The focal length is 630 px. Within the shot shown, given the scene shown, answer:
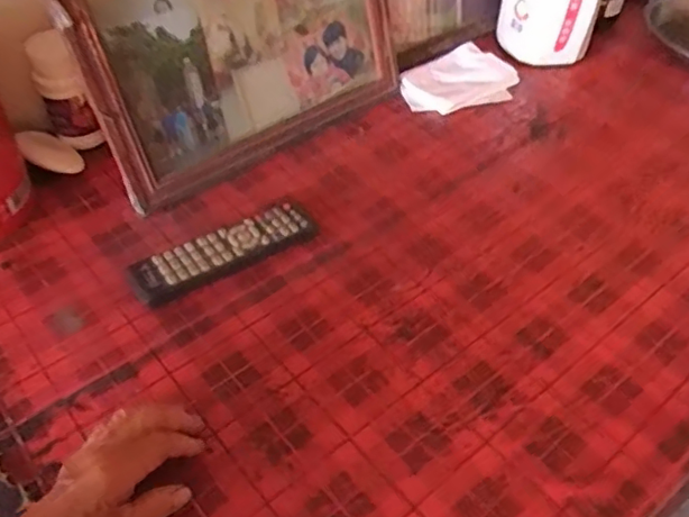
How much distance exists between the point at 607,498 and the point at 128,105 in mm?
536

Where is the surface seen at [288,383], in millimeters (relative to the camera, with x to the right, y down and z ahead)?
(-46, 103, 518)

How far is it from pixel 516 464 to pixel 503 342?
0.117 metres

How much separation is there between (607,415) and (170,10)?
0.538 m

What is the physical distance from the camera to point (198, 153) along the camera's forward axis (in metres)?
0.677

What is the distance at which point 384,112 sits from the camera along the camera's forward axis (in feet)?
2.596

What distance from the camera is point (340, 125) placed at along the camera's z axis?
761 mm

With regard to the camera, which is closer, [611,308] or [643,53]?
[611,308]

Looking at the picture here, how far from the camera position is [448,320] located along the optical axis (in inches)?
22.46

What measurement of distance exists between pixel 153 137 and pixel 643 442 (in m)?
0.523

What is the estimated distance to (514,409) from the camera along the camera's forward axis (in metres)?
0.504

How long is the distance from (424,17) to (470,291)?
459 mm

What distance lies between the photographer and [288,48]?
2.360ft

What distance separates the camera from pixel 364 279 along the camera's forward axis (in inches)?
23.88

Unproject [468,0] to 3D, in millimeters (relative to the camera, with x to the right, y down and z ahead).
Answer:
(180, -373, 914)

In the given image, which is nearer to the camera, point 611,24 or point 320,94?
point 320,94

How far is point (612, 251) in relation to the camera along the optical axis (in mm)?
642

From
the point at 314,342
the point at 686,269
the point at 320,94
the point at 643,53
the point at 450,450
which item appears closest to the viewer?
the point at 450,450

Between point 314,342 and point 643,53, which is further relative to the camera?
point 643,53

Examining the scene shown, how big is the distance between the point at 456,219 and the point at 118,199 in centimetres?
36.0

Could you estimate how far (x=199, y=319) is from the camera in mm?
563

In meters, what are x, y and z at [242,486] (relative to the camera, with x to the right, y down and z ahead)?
(-0.072, 0.162, 0.449)

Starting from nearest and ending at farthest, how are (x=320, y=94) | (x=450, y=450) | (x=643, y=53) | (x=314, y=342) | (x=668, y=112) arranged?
1. (x=450, y=450)
2. (x=314, y=342)
3. (x=320, y=94)
4. (x=668, y=112)
5. (x=643, y=53)
